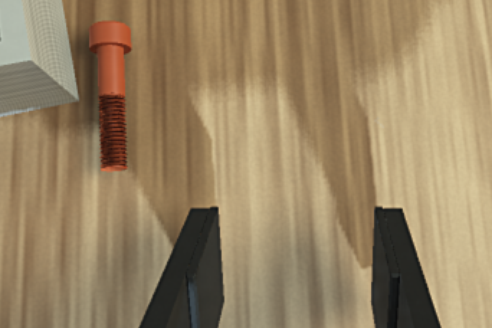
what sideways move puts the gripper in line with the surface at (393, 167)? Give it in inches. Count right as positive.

1

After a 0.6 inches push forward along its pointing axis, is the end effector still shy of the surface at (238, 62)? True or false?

true

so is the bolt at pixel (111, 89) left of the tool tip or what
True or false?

true

